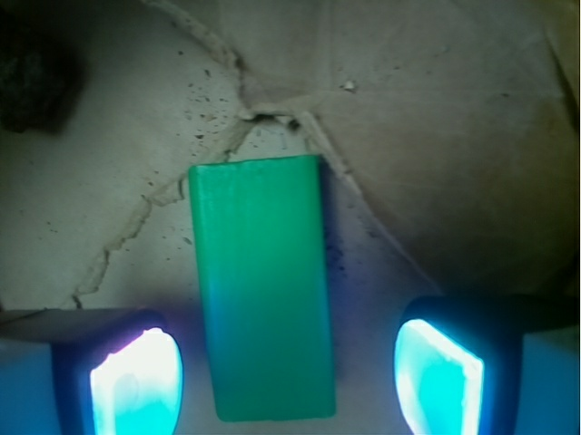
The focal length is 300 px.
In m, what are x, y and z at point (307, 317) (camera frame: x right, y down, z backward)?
(0.007, 0.021, -0.065)

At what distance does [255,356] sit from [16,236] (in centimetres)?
8.0

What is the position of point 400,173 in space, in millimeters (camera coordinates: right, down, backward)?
(30, -12, -71)

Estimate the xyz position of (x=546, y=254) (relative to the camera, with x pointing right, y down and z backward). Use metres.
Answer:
(0.065, 0.008, -0.067)

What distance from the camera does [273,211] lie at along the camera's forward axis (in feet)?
0.215

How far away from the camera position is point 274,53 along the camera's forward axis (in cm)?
7.4

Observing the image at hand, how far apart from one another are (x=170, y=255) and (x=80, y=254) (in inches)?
1.08

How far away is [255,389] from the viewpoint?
0.067 metres

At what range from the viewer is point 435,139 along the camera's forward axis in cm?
7.1

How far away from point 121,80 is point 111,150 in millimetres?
20

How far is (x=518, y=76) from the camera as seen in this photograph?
0.067 metres

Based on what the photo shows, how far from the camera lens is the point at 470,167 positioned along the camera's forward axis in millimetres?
69

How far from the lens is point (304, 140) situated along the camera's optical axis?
0.075 meters

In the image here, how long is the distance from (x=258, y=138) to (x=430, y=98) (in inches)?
1.72

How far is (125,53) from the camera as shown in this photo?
0.263 ft

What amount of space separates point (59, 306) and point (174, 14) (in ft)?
0.291

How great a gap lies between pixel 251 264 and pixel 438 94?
61 mm

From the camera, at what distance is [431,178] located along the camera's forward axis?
0.070 metres
